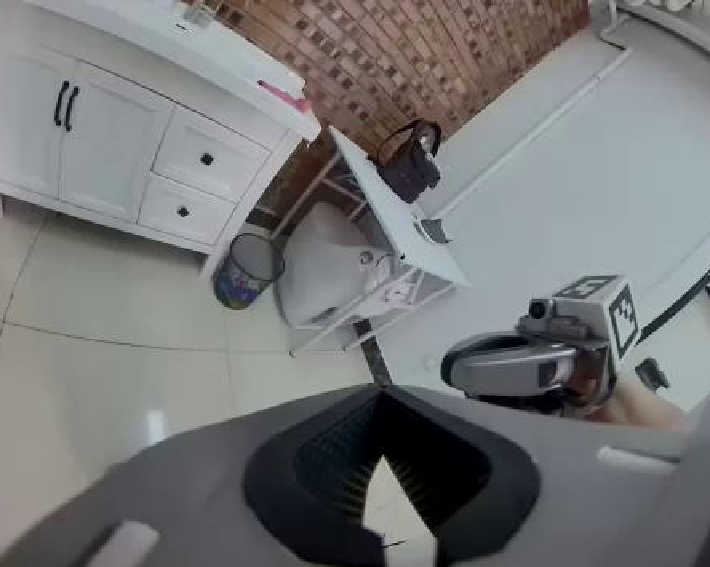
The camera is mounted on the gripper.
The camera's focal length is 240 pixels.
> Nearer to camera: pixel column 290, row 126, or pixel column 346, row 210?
It looks like pixel column 290, row 126 is nearer.
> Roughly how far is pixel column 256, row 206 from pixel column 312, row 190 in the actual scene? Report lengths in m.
I get 0.36 m.
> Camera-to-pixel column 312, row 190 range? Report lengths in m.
Approximately 1.25 m.
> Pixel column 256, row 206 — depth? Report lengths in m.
About 1.34 m.
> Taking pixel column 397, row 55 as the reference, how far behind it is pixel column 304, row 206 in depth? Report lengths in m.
That's about 0.57 m.
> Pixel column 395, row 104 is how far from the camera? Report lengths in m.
Roughly 1.05 m.
